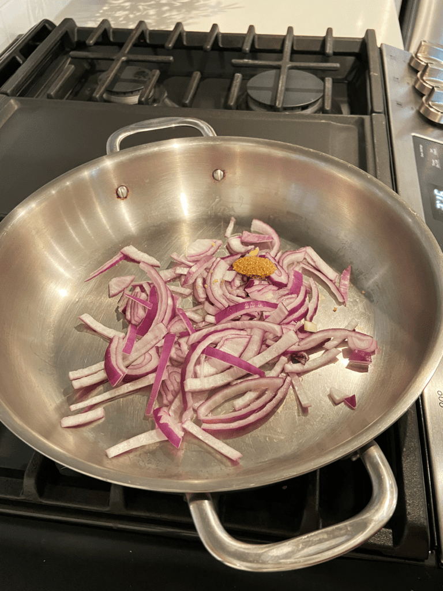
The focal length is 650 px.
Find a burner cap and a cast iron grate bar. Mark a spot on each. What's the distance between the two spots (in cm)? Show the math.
Burner cap: at (293, 90), depth ≈ 76.5 cm
Cast iron grate bar: at (285, 67), depth ≈ 77.5 cm
Difference in the image plane ≈ 3.3 cm
Depth difference = 77.5 - 76.5 = 1.0 cm
Distance = √(difference in the image plane² + depth difference²) = √(3.3² + 1.0²) = 3.4 cm
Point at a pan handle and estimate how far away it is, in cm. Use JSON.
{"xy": [307, 542], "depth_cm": 41.8}
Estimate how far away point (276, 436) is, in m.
0.525
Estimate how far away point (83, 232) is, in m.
0.657
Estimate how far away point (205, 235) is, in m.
0.677
